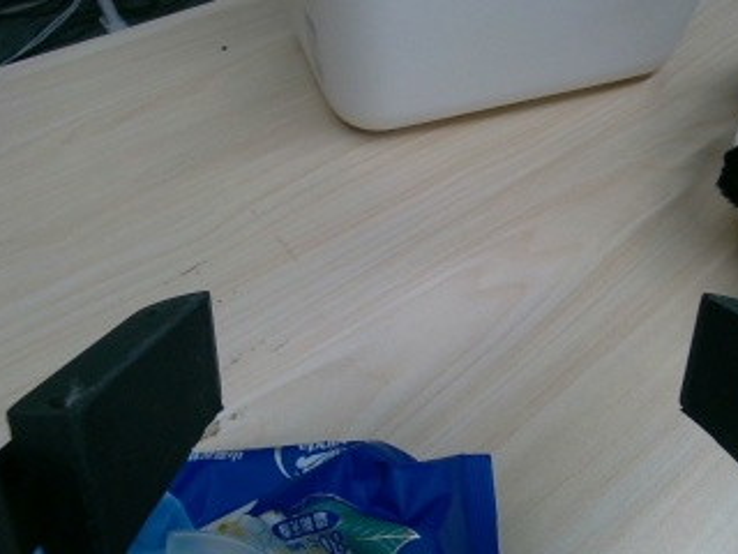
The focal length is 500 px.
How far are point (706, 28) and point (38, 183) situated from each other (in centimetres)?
48.1

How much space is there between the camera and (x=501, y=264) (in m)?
0.246

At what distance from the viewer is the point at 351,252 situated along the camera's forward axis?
0.840 ft

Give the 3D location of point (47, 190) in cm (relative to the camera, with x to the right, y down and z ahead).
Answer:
(-18.2, -4.9, 29.7)

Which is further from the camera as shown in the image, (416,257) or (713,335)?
(416,257)

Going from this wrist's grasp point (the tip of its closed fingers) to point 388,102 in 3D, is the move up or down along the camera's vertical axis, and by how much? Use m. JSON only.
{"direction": "up", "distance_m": 0.106}

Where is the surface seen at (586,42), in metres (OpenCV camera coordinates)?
(0.130, -0.139, 0.287)

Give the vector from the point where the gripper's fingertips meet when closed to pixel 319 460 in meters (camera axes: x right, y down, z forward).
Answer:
(-0.034, 0.053, 0.054)

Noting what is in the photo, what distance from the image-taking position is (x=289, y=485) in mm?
145

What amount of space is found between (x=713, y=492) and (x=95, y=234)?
0.307 m

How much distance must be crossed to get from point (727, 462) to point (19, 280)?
327 mm

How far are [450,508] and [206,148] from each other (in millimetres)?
256

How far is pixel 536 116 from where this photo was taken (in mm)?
314

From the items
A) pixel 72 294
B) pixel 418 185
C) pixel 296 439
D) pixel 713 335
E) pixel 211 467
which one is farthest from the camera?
pixel 418 185

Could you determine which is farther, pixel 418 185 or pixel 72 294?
pixel 418 185

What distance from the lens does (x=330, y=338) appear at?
0.227m

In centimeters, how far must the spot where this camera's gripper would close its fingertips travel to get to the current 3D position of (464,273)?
13.5

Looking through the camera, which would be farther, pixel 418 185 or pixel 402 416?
pixel 418 185

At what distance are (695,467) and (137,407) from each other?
0.656ft

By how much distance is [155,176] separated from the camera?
0.298 metres

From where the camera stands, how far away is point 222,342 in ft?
0.751

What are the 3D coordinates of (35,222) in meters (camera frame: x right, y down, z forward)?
(-0.178, -0.029, 0.281)

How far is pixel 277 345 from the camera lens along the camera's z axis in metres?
0.227

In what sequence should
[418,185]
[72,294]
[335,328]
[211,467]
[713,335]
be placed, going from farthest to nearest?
[418,185], [72,294], [335,328], [211,467], [713,335]

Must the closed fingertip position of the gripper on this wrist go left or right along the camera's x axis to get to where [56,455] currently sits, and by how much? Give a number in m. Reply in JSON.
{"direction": "left", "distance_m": 0.054}

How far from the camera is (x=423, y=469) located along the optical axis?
13.9cm

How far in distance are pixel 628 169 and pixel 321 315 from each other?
0.645ft
